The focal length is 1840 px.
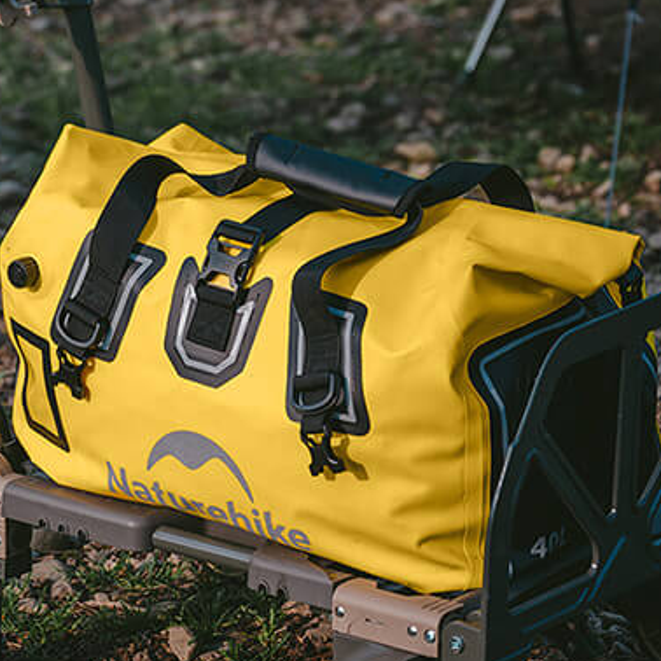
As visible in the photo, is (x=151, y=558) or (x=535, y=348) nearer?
(x=535, y=348)

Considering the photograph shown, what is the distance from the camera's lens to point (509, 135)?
271 inches

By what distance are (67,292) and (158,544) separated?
505 millimetres

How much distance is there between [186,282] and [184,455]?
0.32 meters

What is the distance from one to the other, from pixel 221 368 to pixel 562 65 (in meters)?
4.45

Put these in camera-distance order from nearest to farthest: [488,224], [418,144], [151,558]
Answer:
1. [488,224]
2. [151,558]
3. [418,144]

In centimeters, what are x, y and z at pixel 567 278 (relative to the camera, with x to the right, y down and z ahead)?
(39, -9, 306)

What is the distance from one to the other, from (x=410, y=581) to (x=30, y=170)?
12.6 feet

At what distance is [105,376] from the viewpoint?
3475 millimetres

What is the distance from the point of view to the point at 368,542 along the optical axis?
324 centimetres

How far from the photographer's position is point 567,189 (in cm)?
644

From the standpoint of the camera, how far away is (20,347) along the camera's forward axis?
12.0 feet

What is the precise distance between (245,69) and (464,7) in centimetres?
112

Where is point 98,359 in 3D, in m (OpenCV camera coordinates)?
(-0.44, 0.05, 3.48)

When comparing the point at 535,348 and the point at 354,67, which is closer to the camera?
the point at 535,348

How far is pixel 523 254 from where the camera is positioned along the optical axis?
3.08 meters

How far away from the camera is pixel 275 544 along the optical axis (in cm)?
344

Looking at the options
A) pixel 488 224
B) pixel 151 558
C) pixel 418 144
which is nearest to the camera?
pixel 488 224

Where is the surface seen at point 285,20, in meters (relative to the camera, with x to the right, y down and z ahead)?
(-0.20, -1.37, 8.05)

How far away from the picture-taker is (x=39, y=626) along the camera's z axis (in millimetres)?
4055

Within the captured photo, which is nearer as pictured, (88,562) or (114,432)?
(114,432)

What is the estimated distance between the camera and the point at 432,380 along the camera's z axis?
3056mm

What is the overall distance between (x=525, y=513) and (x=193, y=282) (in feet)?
2.39
